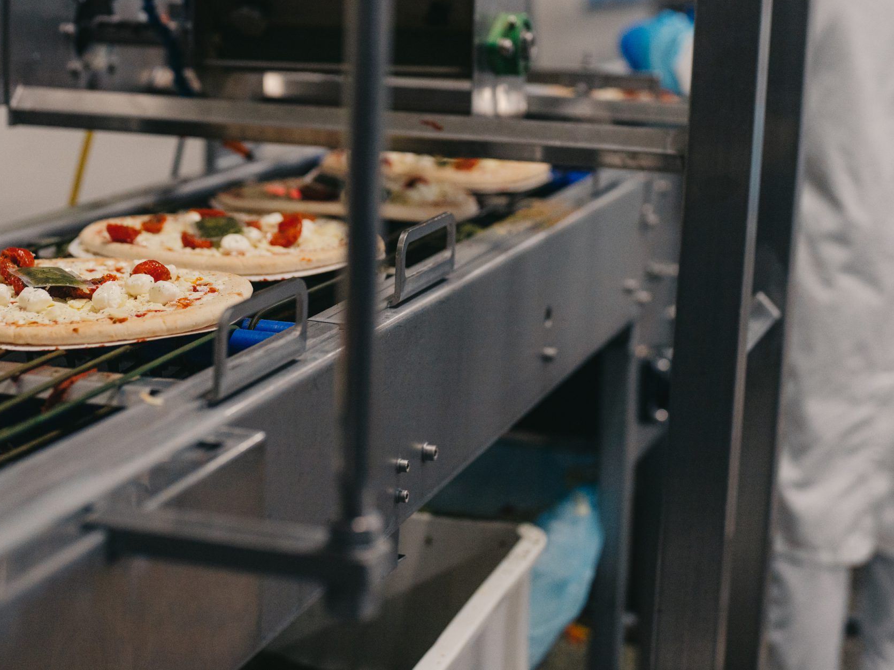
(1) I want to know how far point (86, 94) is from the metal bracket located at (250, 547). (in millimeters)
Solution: I get 827 millimeters.
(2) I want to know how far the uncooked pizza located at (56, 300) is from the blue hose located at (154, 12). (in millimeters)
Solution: I get 437 millimeters.
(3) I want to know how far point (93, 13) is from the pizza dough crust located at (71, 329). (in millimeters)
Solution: I get 558 millimeters.
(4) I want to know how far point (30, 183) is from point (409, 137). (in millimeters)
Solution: I get 722 millimeters.
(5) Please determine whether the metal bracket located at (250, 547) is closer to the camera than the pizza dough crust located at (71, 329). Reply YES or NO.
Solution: YES
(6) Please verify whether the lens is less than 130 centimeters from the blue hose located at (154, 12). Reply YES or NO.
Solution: NO
